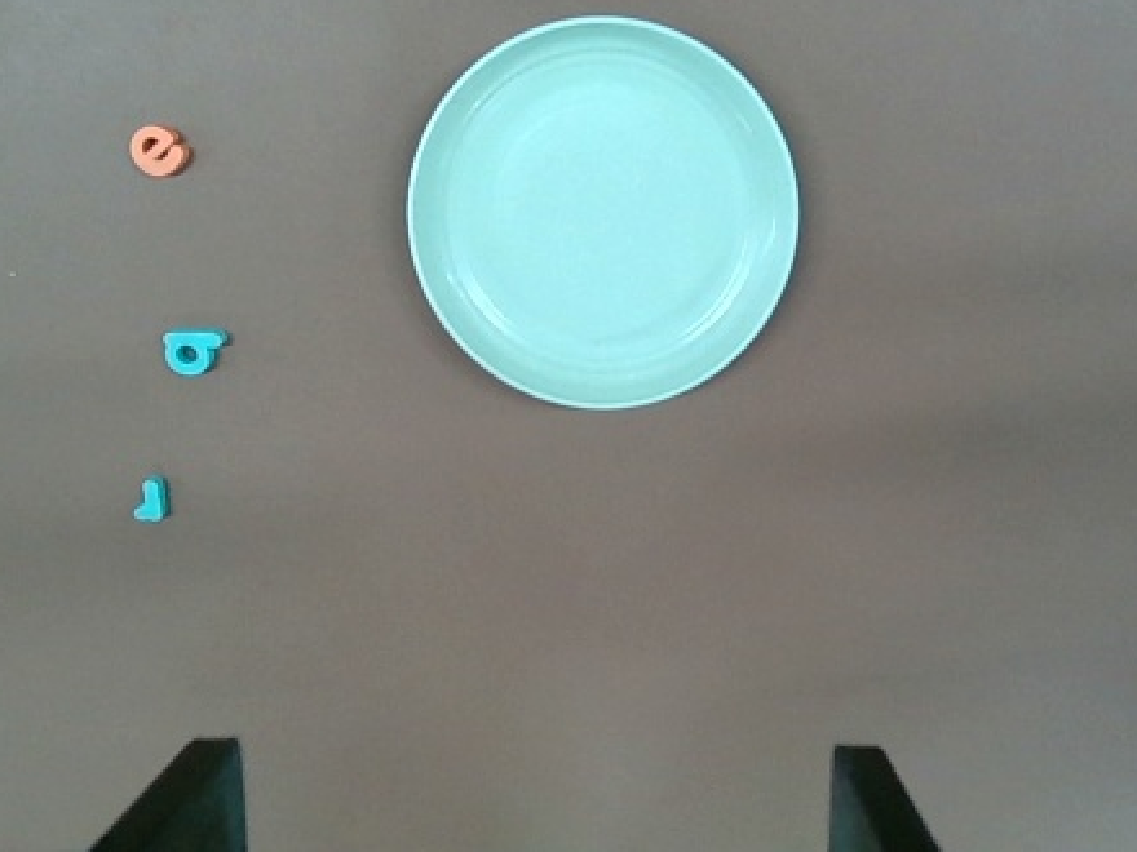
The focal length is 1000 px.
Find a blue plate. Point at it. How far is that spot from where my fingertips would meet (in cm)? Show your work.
Where the fingertips would meet: pixel (547, 768), depth ≈ 16.4 cm
Blue plate: pixel (603, 182), depth ≈ 52.4 cm
Ahead = object depth - fingertip depth = 52.4 - 16.4 = 36.0 cm
Right of the fingertips ≈ 0.5 cm
Down from the fingertips ≈ -17.6 cm
Straight-line distance = √(ahead² + right² + down²) = √(36.0² + 0.5² + (-17.6)²) = 40.1 cm
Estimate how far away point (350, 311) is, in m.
0.55
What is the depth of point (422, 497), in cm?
58.3
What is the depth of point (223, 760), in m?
0.14
